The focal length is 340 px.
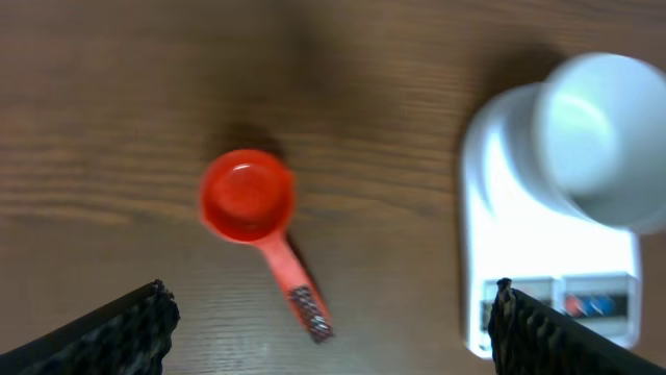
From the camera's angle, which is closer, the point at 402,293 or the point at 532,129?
the point at 532,129

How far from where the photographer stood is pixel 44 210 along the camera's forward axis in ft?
0.797

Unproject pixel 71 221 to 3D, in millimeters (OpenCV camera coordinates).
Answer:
(-194, 24, 245)

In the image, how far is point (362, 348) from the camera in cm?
26.7

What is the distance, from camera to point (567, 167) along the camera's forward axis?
266 millimetres

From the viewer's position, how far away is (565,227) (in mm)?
272

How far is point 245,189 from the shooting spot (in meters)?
0.258

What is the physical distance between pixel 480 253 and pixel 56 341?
264mm

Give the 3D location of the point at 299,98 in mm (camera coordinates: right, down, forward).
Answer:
(-30, -74, 281)

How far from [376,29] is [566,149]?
18.7 cm

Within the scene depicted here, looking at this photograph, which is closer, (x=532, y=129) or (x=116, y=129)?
(x=532, y=129)

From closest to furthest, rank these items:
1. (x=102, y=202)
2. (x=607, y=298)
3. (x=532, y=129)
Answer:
1. (x=532, y=129)
2. (x=102, y=202)
3. (x=607, y=298)

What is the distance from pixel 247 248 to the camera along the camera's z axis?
262 millimetres

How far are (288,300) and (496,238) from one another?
0.555 feet

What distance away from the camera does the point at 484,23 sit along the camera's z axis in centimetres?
31.6

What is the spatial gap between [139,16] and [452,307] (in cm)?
34.8

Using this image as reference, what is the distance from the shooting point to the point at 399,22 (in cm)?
30.2

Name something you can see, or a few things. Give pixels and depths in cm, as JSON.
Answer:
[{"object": "red scoop", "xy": [255, 208], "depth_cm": 26.0}]
